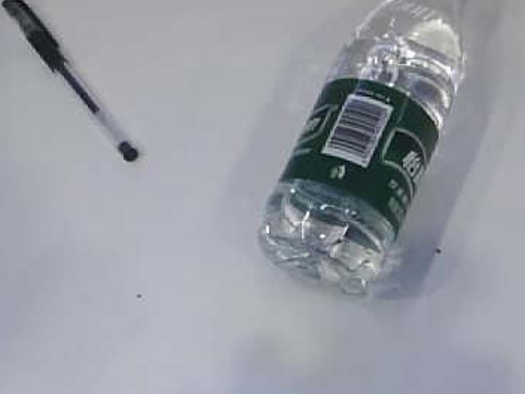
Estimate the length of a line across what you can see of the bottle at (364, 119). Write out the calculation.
True size ≈ 5.8 cm
Opposite edges: (317, 98), (434, 150)
Size in the image = √((434 - 317)² + (150 - 98)²) = 128 px
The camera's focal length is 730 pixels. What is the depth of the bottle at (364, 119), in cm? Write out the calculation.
Distance = focal length · true size / size in the image = 730 · 5.8 / 128 = 33.1 cm
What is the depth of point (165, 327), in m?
0.37
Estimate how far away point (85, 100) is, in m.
0.43
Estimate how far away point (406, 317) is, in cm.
34.5
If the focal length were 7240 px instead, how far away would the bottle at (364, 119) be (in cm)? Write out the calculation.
Distance = focal length · true size / size in the image = 7240 · 5.8 / 128 = 328.1 cm
